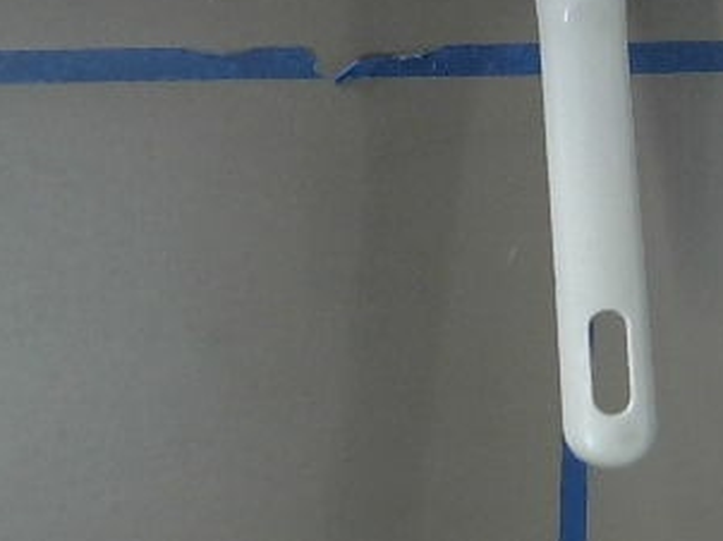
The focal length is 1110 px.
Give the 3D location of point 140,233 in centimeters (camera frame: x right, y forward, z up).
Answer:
(-7.0, 36.3, 1.2)

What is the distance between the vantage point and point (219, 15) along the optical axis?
342 millimetres

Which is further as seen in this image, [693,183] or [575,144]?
[693,183]

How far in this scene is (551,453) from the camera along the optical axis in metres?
0.39

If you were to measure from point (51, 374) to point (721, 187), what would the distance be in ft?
0.75

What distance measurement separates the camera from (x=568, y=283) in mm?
285

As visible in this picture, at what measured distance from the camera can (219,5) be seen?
341 millimetres

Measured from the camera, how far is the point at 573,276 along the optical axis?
28.4 cm

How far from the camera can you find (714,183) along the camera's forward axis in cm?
35.5

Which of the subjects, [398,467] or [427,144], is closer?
[427,144]

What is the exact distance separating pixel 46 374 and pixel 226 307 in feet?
0.21

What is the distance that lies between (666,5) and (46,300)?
218mm

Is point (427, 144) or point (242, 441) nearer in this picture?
point (427, 144)

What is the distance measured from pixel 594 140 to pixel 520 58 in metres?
0.07

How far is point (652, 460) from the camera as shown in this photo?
0.39 m

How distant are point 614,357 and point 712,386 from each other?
4.19 inches

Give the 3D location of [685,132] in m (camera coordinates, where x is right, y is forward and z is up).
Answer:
(0.104, 0.349, 0.044)

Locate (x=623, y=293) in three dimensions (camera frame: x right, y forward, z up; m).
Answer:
(0.068, 0.283, -0.006)

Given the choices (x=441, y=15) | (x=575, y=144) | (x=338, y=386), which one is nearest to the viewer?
(x=575, y=144)

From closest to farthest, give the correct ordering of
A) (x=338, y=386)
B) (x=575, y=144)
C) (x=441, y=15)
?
(x=575, y=144) < (x=441, y=15) < (x=338, y=386)

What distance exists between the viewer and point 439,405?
38.1 centimetres

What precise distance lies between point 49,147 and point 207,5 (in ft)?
0.22

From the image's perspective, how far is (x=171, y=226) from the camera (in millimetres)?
362
